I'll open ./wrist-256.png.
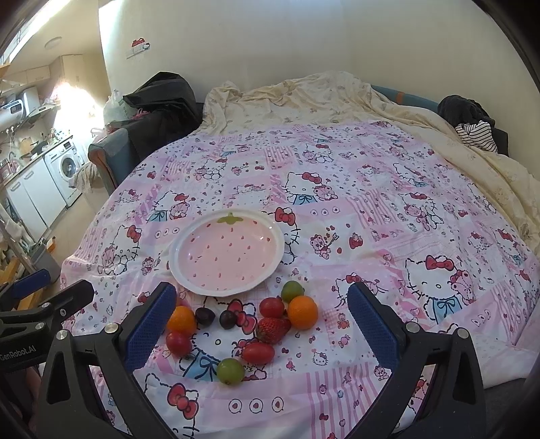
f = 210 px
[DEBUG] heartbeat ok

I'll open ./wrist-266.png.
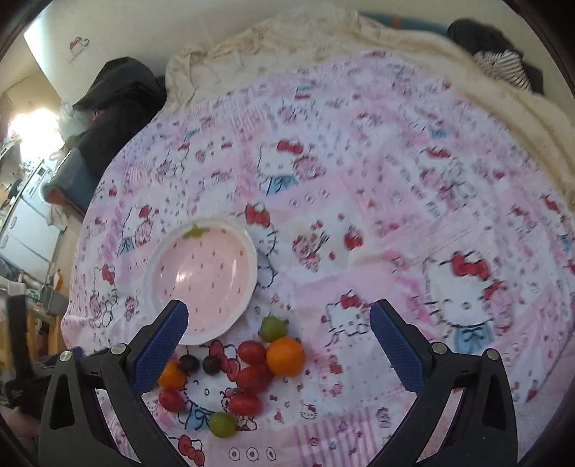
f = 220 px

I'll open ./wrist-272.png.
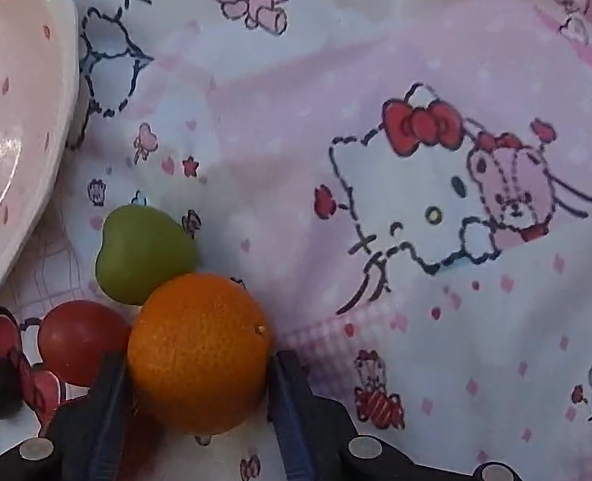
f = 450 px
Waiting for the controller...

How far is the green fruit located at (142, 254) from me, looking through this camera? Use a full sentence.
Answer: From the lens, the green fruit located at (142, 254) is about 0.125m away.
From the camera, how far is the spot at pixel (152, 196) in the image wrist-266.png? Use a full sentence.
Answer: Relative to the camera, the spot at pixel (152, 196) in the image wrist-266.png sits at a depth of 0.440m.
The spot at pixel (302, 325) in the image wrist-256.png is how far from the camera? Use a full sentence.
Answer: The spot at pixel (302, 325) in the image wrist-256.png lies at roughly 0.228m from the camera.
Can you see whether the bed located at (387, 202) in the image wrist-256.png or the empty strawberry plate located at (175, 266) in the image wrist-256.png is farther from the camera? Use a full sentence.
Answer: Given the bed located at (387, 202) in the image wrist-256.png and the empty strawberry plate located at (175, 266) in the image wrist-256.png, the farther one from the lens is the bed.
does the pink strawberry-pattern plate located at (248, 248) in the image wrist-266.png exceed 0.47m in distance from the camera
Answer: No
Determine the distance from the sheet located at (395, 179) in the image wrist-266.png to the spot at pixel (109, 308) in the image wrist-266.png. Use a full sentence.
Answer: The sheet located at (395, 179) in the image wrist-266.png and the spot at pixel (109, 308) in the image wrist-266.png sit about 0.545m from each other.
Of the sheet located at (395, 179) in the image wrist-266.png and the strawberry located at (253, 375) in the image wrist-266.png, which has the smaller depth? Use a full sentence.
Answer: Measured from the camera, the closer of the sheet located at (395, 179) in the image wrist-266.png and the strawberry located at (253, 375) in the image wrist-266.png is the strawberry.
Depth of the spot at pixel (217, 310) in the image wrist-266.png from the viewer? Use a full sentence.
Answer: From where the picture was taken, the spot at pixel (217, 310) in the image wrist-266.png is about 0.286m away.
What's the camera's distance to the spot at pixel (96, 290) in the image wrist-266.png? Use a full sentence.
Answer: The spot at pixel (96, 290) in the image wrist-266.png has a depth from the camera of 0.333m.
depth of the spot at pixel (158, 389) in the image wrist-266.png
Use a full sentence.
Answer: The estimated depth of the spot at pixel (158, 389) in the image wrist-266.png from the camera is 0.225m.
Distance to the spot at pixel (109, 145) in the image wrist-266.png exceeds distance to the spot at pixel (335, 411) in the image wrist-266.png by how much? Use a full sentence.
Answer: From the camera, the spot at pixel (109, 145) in the image wrist-266.png is more distant than the spot at pixel (335, 411) in the image wrist-266.png by 0.439m.
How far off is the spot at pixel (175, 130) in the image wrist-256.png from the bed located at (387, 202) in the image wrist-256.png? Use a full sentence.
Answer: The 3D distance between the bed located at (387, 202) in the image wrist-256.png and the spot at pixel (175, 130) in the image wrist-256.png comes to 1.139m.
